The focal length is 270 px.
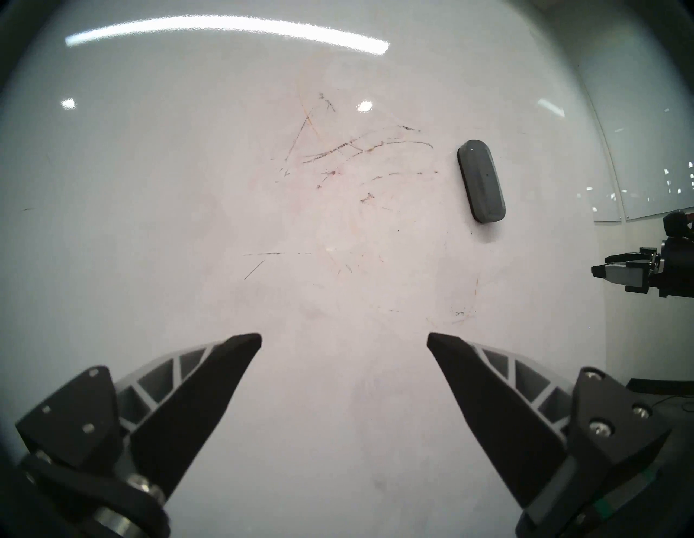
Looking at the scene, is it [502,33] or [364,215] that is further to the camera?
[502,33]

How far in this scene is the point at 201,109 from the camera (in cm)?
24.5

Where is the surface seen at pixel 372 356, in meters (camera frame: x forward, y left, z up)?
(0.296, -0.031, -0.101)

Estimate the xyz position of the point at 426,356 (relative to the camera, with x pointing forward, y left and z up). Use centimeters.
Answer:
(32.6, -10.3, -11.3)

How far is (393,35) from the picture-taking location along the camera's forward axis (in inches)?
14.13

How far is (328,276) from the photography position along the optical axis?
0.934 ft

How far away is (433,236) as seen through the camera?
1.141ft

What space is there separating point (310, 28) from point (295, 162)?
20.2 centimetres

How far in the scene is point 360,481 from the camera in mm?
275

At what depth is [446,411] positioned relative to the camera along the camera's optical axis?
0.33 m

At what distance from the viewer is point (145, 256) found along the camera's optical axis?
21.7 cm

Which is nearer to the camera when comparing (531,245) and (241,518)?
(241,518)

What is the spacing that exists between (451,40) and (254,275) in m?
0.54

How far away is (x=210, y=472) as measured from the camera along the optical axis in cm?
21.7

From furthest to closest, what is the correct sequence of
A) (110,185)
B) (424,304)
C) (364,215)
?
(424,304), (364,215), (110,185)

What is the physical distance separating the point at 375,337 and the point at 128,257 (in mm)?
260

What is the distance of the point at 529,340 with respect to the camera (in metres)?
0.41

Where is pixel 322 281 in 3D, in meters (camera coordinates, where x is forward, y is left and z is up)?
(0.282, 0.024, -0.015)

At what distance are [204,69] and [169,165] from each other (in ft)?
0.39

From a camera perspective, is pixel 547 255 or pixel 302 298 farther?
pixel 547 255

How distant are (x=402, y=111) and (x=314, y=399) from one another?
379 mm

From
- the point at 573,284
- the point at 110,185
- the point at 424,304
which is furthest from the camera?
the point at 573,284

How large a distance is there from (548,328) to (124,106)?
68.7cm
